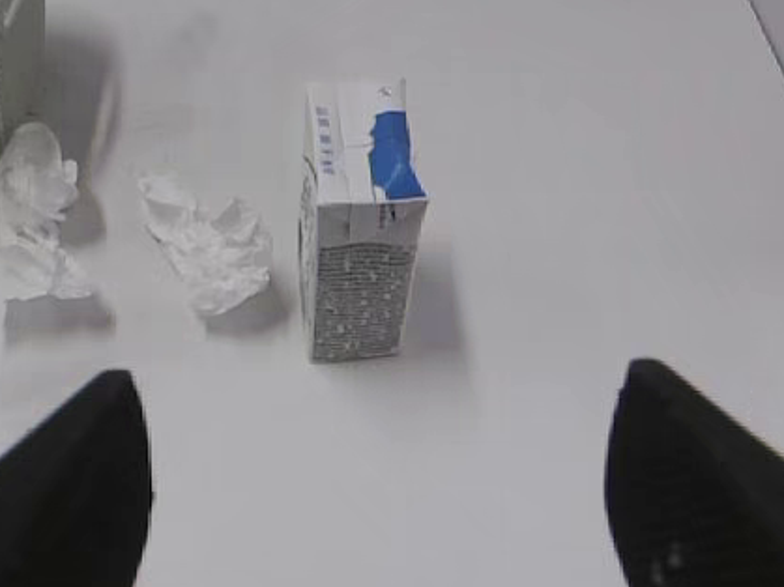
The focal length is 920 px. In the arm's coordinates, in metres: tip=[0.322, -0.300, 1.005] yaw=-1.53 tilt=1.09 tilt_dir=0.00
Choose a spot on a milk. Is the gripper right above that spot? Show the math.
Milk: at (358, 227)
Spot straight below the gripper: below the image
Offset right in the image ≈ 0.005 m
Offset up in the image ≈ 0.150 m
Image right, in the arm's axes = (cos(yaw), sin(yaw)) = (cos(-1.53), sin(-1.53)) = (0.041, -0.999)
Image up, in the arm's axes = (-sin(yaw), cos(yaw)) = (0.999, 0.041)
Move = offset right · image right + offset up · image up = 0.005 · (0.041, -0.999) + 0.150 · (0.999, 0.041) = (0.150, 0.001) m
New position = tip + move = (0.322, -0.300) + (0.150, 0.001) = (0.472, -0.299) m
Length of the move = √(0.150² + 0.001²) = 0.150 m
Lined up (within 0.02 m)? 0.150 ≥ 0.02, so no
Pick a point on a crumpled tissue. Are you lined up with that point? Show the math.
Crumpled tissue: at (208, 243)
Spot straight below the gripper: below the image
Offset right in the image ≈ -0.054 m
Offset up in the image ≈ 0.190 m
Image right, in the arm's axes = (cos(yaw), sin(yaw)) = (cos(-1.53), sin(-1.53)) = (0.041, -0.999)
Image up, in the arm's axes = (-sin(yaw), cos(yaw)) = (0.999, 0.041)
Move = offset right · image right + offset up · image up = -0.054 · (0.041, -0.999) + 0.190 · (0.999, 0.041) = (0.188, 0.062) m
New position = tip + move = (0.322, -0.300) + (0.188, 0.062) = (0.510, -0.238) m
Length of the move = √(0.188² + 0.062²) = 0.198 m
Lined up (within 0.02 m)? 0.198 ≥ 0.02, so no
